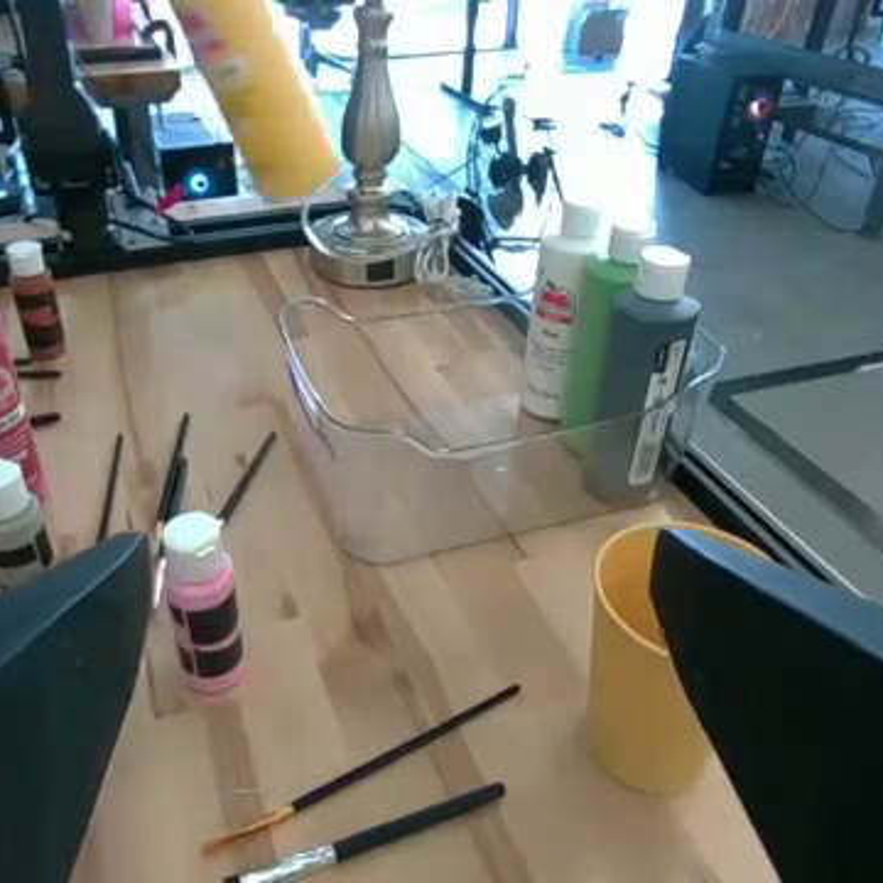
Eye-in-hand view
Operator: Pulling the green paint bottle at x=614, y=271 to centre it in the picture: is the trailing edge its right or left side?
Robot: Right
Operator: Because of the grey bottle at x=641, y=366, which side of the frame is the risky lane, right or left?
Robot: Right
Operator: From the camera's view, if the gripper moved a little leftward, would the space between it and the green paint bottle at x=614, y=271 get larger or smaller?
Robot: Larger
